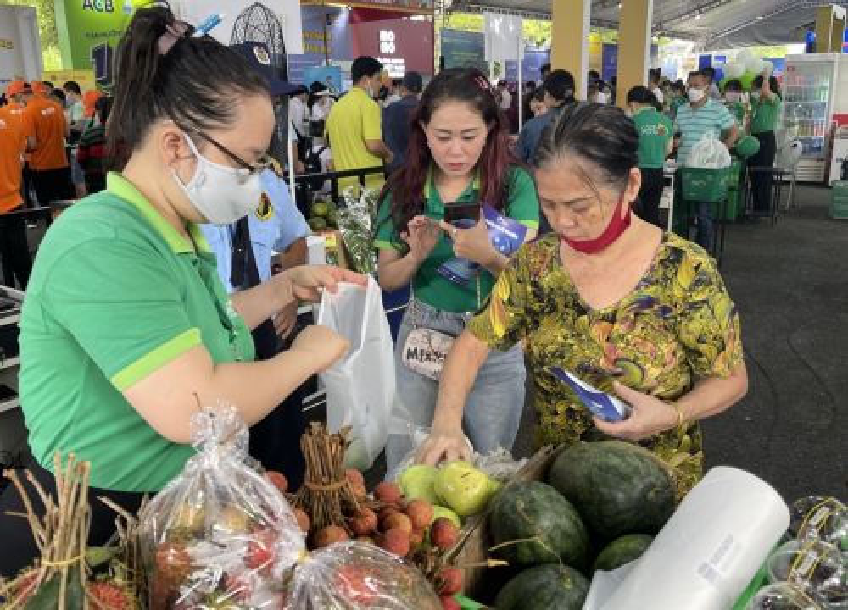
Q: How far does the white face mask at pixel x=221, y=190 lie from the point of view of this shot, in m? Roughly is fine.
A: 1.81 m.
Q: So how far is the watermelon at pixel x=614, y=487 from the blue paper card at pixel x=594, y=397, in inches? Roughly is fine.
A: 6 in.
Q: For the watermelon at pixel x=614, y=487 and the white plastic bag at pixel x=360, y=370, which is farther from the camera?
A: The white plastic bag.
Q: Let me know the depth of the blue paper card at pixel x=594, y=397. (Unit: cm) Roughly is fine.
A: 188 cm.
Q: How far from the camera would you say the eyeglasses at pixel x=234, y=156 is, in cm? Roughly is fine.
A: 178 cm.
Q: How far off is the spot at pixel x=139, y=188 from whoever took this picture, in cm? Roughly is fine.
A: 176 cm.
